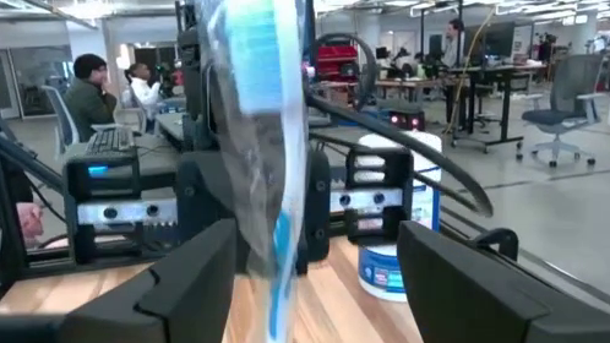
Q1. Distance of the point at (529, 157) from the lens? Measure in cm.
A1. 465.2

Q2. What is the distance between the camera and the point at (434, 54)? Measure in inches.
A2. 209.8

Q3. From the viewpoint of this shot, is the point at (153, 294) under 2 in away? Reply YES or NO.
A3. NO.

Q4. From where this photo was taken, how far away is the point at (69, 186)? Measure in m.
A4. 0.182

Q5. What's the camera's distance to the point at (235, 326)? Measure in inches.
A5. 19.6

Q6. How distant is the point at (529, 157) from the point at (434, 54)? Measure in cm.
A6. 175.0

